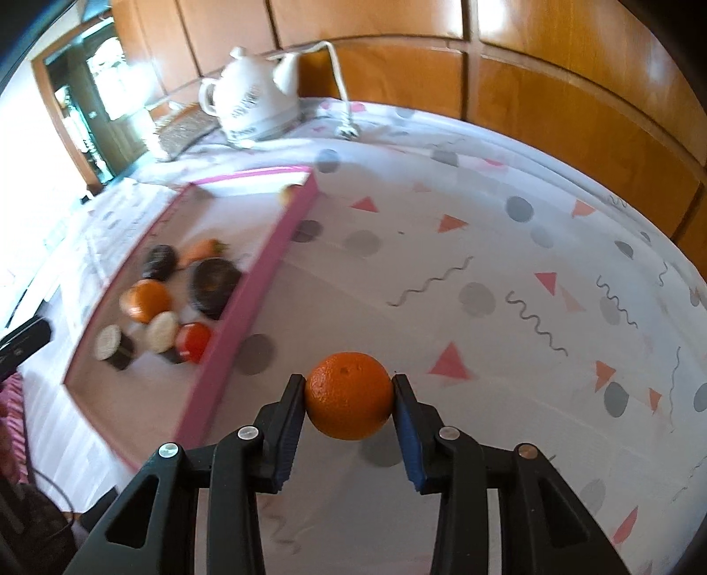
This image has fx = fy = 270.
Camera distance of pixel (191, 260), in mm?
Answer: Estimated at 224 mm.
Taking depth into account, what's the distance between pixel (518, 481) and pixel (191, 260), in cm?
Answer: approx 27.5 cm
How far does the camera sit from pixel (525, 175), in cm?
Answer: Roughly 21.5 cm.
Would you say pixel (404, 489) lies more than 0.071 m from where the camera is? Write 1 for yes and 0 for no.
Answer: 1
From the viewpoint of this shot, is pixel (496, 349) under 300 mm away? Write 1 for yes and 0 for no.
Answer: 1
